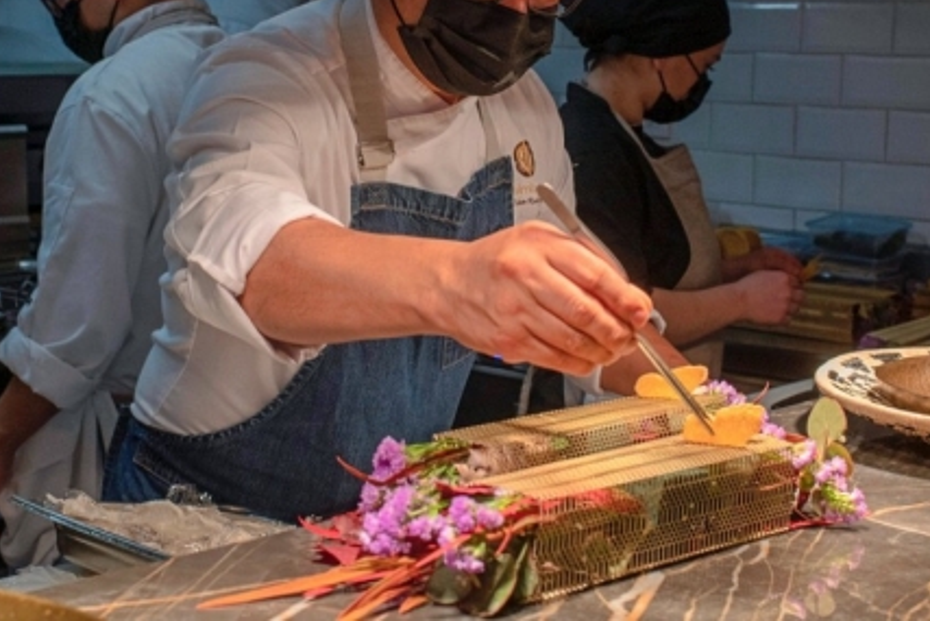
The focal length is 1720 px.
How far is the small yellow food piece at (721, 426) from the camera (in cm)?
179.3
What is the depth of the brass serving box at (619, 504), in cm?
170.2
